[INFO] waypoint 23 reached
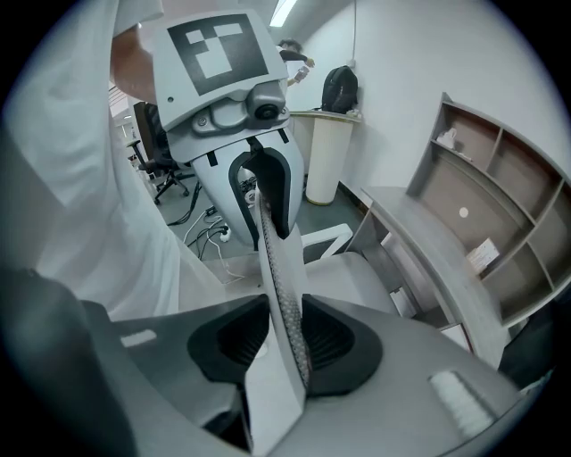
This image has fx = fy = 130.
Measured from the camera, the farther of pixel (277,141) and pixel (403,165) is pixel (403,165).
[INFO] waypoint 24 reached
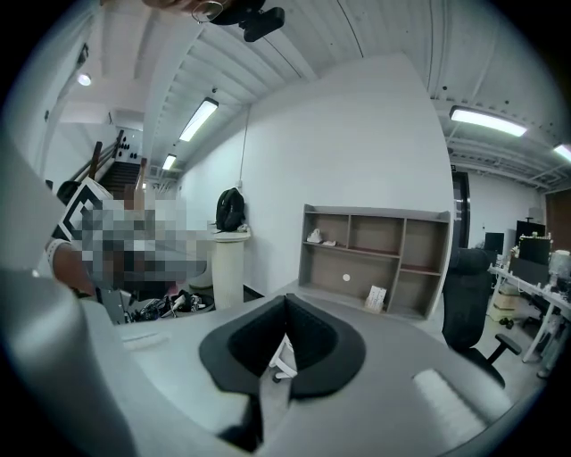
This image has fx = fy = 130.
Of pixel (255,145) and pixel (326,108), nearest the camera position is pixel (326,108).
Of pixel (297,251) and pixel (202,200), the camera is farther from pixel (202,200).
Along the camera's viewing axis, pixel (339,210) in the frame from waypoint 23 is 119.2 cm out.
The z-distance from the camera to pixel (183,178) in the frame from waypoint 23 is 156.5 cm.
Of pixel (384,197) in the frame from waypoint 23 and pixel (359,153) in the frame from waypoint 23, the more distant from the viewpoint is pixel (359,153) in the frame from waypoint 23.
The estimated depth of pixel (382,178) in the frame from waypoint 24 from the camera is 72.2 cm.
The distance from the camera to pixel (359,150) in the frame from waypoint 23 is 103.6 cm.
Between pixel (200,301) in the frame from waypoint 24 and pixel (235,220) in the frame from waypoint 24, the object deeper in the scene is pixel (235,220) in the frame from waypoint 24.
